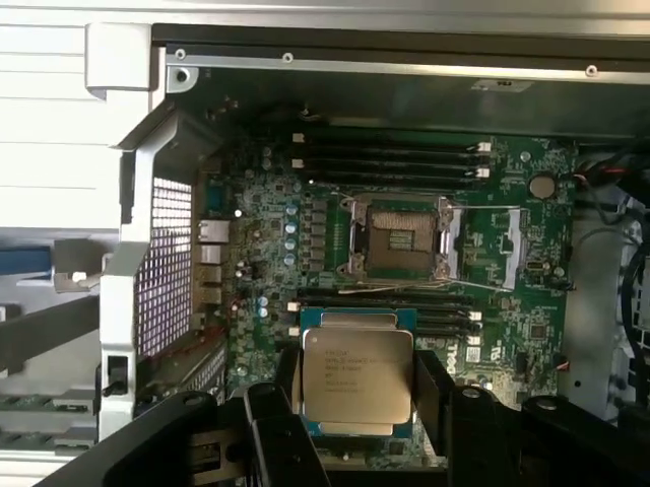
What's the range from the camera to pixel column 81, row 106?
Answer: 14.0 in
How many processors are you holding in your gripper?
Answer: You are holding one processor.
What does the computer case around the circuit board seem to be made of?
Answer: The case seems to be made of metal.
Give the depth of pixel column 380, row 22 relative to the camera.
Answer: 13.8 in
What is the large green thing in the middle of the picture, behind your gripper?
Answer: It is a computer motherboard.
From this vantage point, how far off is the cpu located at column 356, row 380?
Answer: 5.4 in
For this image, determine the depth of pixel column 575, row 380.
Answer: 13.9 in
